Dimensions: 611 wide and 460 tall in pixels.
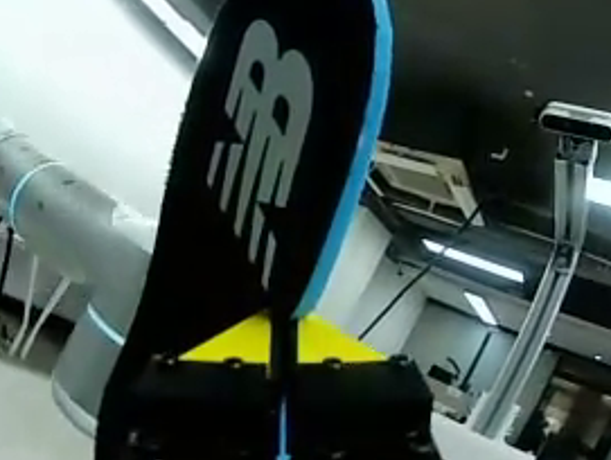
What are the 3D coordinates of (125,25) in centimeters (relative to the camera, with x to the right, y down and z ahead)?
(-126.4, -139.4, 292.6)

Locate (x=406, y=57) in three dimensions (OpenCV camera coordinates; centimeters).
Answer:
(79.4, -129.7, 341.6)

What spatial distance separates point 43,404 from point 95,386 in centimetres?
245.8

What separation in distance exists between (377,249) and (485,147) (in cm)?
210.4

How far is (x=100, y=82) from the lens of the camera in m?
2.947

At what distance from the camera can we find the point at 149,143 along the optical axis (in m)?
3.402

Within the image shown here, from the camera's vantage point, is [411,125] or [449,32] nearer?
[449,32]

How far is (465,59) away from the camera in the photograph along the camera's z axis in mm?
3089

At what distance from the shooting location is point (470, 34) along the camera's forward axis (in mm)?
2836

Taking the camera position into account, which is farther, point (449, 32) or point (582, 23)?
point (449, 32)

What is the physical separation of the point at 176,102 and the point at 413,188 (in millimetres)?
2082

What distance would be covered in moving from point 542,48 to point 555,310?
256.9 centimetres

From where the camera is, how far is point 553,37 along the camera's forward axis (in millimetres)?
2460

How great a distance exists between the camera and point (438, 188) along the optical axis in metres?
3.727

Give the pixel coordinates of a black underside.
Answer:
(258, 199)

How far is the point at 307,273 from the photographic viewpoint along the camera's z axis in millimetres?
111

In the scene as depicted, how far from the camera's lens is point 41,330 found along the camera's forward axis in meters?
3.068

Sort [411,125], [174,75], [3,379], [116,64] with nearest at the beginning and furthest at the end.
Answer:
1. [3,379]
2. [116,64]
3. [174,75]
4. [411,125]
